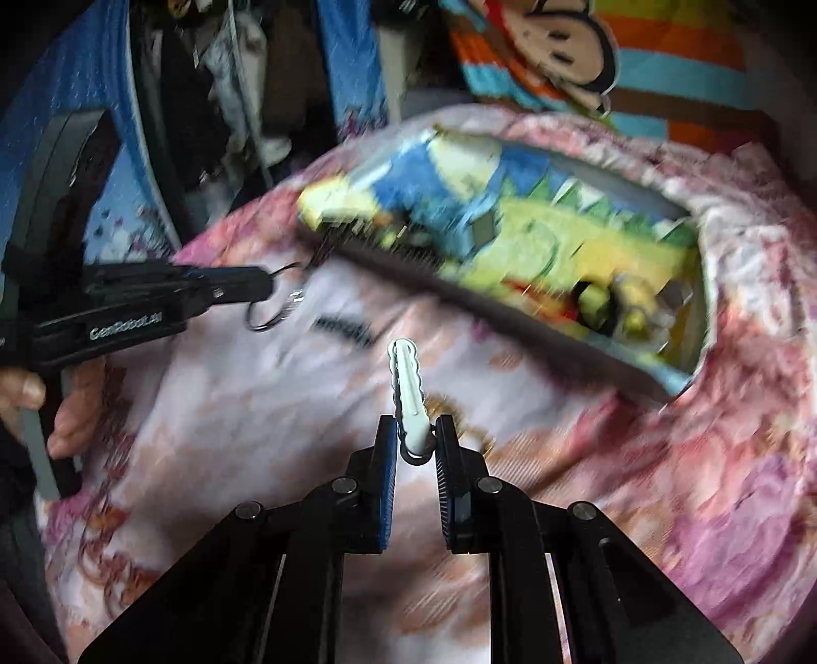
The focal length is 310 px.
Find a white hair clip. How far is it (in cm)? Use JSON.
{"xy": [405, 383], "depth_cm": 12.8}
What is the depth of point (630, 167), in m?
0.480
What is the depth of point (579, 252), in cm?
23.1
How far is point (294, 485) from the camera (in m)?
0.131
